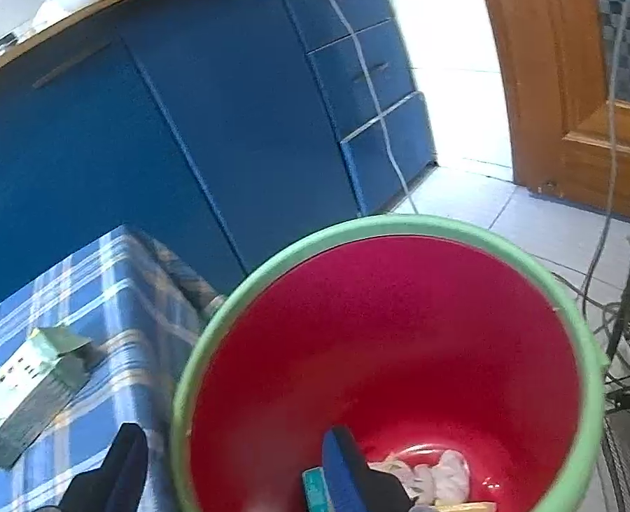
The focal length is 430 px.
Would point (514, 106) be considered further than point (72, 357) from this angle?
Yes

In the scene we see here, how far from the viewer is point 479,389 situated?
325 millimetres

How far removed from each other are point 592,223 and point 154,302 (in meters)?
1.099

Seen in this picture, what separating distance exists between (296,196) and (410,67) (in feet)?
1.885

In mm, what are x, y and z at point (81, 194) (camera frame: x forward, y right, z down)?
(644, -385, -116)

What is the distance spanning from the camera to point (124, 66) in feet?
2.092

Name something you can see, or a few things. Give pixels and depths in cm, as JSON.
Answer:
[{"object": "red bin", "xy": [381, 295], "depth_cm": 31.5}]

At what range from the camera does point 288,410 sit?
1.066 feet

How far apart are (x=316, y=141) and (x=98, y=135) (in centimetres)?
51.1

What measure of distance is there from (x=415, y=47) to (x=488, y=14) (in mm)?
296

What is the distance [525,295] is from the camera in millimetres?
236

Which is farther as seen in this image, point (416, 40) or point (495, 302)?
point (416, 40)

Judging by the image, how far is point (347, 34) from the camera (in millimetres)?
978

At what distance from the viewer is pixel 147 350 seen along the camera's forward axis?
0.250 metres

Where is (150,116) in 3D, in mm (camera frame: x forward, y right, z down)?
(698, -279, -257)

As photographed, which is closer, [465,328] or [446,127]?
[465,328]

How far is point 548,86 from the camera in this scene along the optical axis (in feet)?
2.875

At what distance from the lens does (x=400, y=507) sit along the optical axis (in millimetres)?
76
